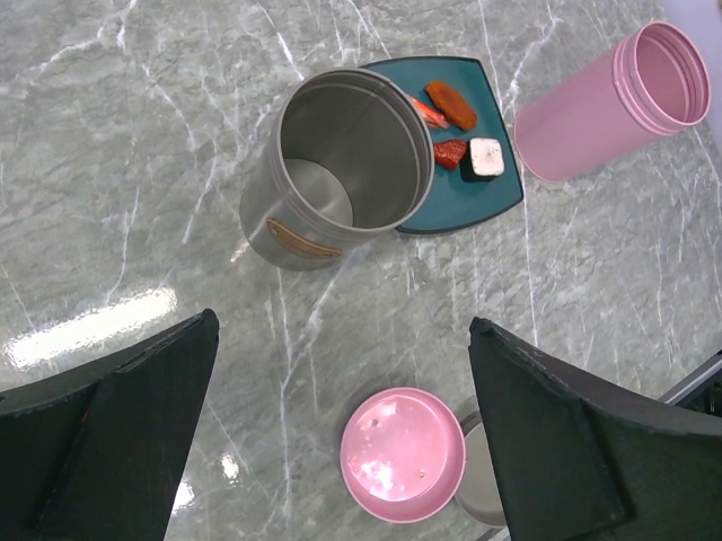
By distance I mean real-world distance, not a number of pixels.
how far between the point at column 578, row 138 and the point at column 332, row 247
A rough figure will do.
That's roughly 32 cm.

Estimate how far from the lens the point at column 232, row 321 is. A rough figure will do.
The camera is 38 cm from the point at column 232, row 321.

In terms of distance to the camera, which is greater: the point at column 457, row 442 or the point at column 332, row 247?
My answer is the point at column 457, row 442.

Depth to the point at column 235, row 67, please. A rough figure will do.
41 cm from the camera.

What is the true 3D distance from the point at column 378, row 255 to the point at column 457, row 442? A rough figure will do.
Roughly 19 cm.

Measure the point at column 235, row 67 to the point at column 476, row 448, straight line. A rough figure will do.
About 43 cm apart.

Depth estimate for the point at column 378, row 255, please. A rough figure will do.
About 44 cm.

